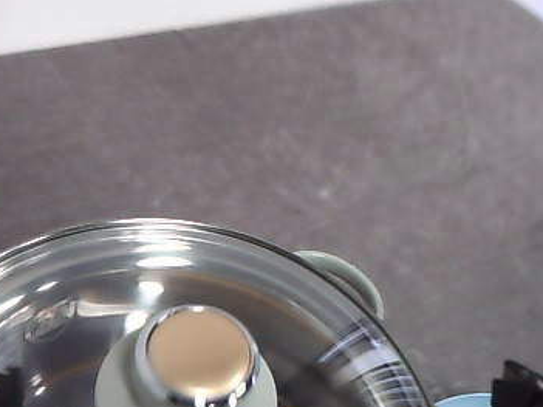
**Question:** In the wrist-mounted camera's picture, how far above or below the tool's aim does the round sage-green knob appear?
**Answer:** down 6.3 centimeters

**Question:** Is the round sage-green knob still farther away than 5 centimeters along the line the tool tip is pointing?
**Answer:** yes

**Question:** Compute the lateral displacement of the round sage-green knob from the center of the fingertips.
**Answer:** left 2.6 centimeters

